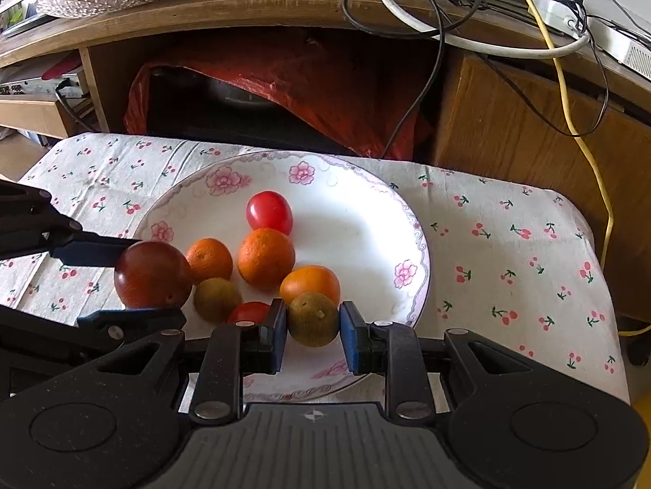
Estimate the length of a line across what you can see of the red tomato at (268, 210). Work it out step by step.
Real size ≈ 3.2 cm
Edges: (246, 207), (292, 215)
Apparent size = sqrt((292 - 246)^2 + (215 - 207)^2) = 47 px
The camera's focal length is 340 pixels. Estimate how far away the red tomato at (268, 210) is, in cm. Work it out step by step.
Depth = focal length * real size / apparent size = 340 * 3.2 / 47 = 23.1 cm
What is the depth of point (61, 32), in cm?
25.5
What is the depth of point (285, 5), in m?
0.226
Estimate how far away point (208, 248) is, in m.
0.197
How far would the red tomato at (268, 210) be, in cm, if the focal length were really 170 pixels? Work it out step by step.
Depth = focal length * real size / apparent size = 170 * 3.2 / 47 = 11.6 cm
